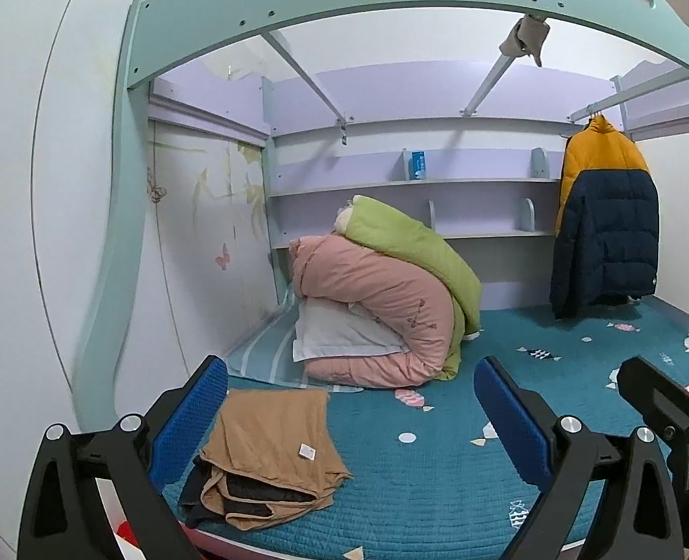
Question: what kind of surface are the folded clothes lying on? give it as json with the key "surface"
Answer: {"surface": "bed"}

Question: Which one's nearer, the teal quilted cover located at (451,476) or the spot at (387,309)?
Answer: The teal quilted cover located at (451,476)

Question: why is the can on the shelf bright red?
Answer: the can on the shelf is actually blue, not red.

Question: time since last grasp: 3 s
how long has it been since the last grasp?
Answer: 3 seconds

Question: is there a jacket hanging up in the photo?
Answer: yes, there is

Question: What distance is the green duvet located at (415,248) from the camera at, in centimetres? No need to be exact.
Answer: 92 cm

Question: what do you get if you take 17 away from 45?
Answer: taking 17 away from 45 leaves 28.

